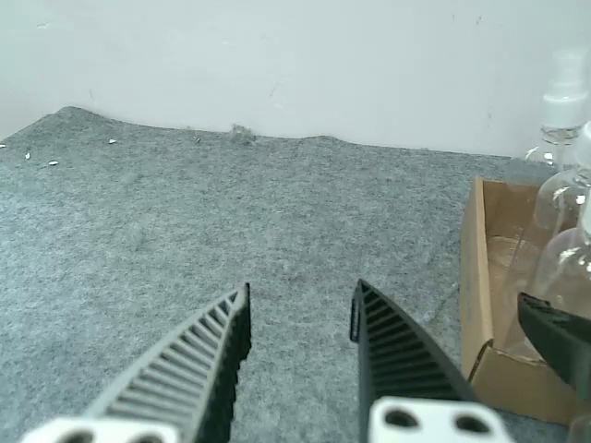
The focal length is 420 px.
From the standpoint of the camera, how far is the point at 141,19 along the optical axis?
45.1 cm

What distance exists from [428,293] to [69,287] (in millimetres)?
258

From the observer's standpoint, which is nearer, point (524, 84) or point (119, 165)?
point (524, 84)

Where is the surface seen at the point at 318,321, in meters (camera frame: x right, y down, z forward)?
(0.016, 0.064, 0.272)

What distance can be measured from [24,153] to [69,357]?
1.031 ft

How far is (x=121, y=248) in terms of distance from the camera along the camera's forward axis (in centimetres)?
33.8

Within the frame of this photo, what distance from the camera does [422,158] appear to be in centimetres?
43.9

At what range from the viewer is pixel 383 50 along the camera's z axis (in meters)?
0.408

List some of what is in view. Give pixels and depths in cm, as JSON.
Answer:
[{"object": "box", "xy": [479, 276], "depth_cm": 22.8}]

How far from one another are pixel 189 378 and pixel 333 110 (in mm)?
408

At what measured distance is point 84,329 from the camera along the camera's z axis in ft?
0.901

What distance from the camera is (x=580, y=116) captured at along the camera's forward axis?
23.3cm

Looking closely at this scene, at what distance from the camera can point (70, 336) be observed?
0.887ft

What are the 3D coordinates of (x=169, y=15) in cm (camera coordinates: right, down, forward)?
(-13.1, -22.0, 44.1)

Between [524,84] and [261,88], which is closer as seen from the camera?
[524,84]

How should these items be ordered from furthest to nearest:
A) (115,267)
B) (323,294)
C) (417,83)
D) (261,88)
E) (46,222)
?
1. (261,88)
2. (417,83)
3. (46,222)
4. (115,267)
5. (323,294)

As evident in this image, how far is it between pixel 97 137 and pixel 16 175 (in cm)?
9.8

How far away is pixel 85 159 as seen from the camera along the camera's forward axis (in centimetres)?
45.6
